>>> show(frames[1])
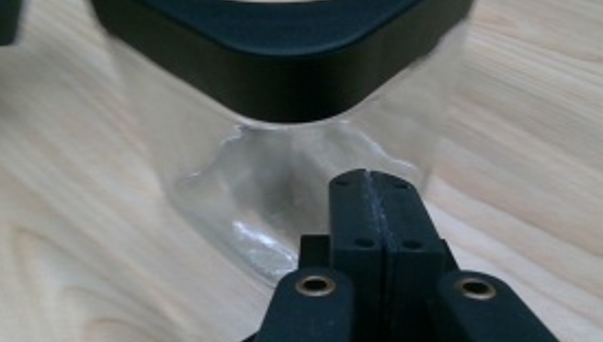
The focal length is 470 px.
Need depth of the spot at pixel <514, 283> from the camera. Approx. 13.3 cm.
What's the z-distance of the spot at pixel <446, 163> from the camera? Approx. 16.7 cm.
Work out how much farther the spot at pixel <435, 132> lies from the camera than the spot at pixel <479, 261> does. Approx. 3.9 cm.
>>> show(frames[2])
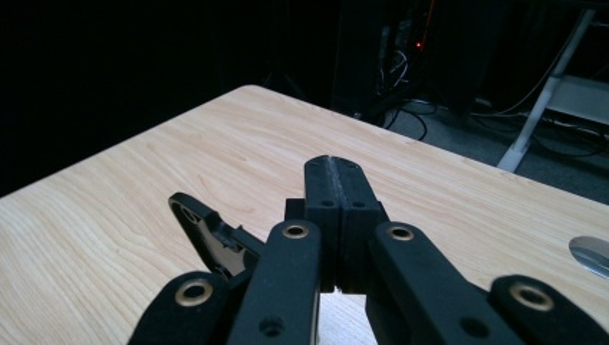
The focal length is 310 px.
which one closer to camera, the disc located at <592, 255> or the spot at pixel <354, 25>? The disc located at <592, 255>.
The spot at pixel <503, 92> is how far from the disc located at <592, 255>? Approx. 156.6 cm.
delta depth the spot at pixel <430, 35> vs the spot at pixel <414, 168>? Approx. 121.9 cm.
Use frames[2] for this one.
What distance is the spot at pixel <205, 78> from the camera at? Approx. 116.6 cm.
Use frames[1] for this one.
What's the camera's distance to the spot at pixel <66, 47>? Approx. 22.4 cm.
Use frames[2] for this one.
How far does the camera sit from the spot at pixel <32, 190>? Approx. 36.4 cm.
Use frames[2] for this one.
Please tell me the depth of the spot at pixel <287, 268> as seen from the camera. Approx. 6.0 cm.
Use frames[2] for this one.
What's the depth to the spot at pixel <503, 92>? Approx. 156.8 cm.
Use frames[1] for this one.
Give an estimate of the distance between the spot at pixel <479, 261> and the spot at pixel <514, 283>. Approx. 1.2 cm.
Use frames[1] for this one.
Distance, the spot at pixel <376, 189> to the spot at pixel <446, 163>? Approx. 7.7 cm.
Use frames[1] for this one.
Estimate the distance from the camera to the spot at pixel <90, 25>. Approx. 23.6 cm.
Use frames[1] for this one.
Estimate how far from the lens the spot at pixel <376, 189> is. Approx. 10.0 cm.
